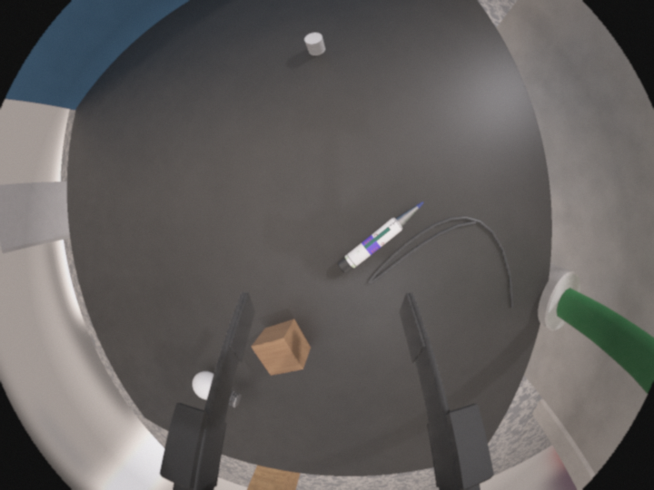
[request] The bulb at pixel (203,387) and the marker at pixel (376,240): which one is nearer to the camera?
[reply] marker
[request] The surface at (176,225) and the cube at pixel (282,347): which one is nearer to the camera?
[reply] cube at pixel (282,347)
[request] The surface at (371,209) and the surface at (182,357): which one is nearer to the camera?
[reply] surface at (371,209)
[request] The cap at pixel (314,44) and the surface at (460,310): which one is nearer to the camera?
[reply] cap at pixel (314,44)
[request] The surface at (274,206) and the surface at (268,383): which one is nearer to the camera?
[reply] surface at (274,206)
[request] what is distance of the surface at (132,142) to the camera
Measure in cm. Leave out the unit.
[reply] 23.5
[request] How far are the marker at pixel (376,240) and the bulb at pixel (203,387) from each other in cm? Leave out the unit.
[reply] 31.2
